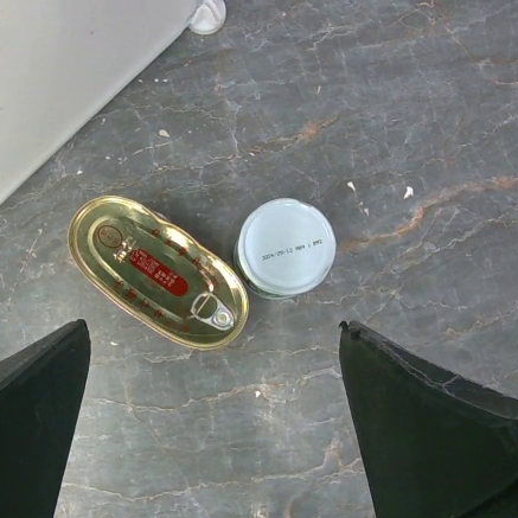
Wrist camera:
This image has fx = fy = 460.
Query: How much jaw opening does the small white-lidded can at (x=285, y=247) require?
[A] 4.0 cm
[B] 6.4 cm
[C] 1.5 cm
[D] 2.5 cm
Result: [B]
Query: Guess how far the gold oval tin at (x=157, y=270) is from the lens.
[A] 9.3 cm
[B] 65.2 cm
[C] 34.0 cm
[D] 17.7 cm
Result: [C]
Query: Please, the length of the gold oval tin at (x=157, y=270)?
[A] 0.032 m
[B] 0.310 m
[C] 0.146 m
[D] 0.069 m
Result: [C]
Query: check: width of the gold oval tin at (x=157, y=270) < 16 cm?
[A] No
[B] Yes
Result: [B]
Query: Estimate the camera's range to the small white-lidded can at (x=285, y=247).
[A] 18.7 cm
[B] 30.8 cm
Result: [B]
